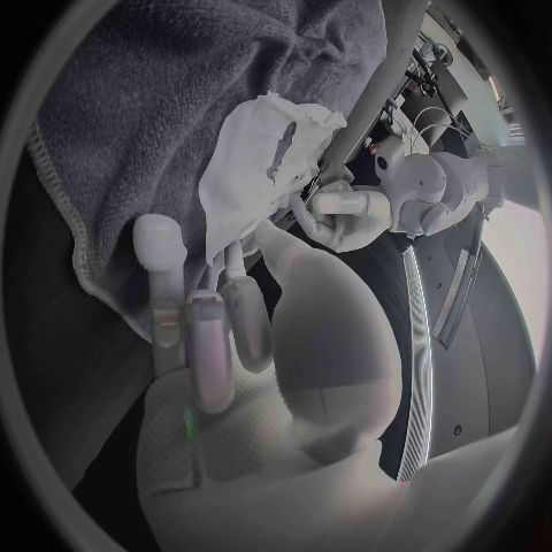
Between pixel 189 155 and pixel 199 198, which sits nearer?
pixel 189 155

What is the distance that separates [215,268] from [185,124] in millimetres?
118

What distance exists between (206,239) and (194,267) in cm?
2.4

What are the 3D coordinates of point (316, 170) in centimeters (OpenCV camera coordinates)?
(7.8, -14.4, 23.5)

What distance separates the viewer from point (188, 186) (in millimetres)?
68

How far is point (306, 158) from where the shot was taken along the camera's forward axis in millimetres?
168

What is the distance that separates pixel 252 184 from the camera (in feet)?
0.372

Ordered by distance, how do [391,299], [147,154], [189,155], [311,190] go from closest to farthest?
[147,154], [189,155], [311,190], [391,299]

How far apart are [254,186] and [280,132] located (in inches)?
1.57

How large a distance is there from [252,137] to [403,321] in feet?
6.011

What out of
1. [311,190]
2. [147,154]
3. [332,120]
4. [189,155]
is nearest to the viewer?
[147,154]

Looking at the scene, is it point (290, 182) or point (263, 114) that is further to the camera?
point (290, 182)

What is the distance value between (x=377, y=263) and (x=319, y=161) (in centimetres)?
153.6

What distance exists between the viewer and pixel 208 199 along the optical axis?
0.288 feet

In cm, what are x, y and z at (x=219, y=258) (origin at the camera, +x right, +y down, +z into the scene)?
(-5.1, -1.4, 14.6)

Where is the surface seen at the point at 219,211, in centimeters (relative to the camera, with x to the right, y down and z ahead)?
(-3.6, -3.7, 10.2)

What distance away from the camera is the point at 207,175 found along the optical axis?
7.4cm

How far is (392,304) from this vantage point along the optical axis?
1.247 meters

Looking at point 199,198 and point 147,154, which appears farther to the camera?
point 199,198

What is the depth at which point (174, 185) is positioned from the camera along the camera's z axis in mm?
60

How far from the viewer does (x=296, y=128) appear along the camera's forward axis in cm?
11.1

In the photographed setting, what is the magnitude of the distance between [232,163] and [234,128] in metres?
0.019

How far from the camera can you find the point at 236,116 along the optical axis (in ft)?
0.201
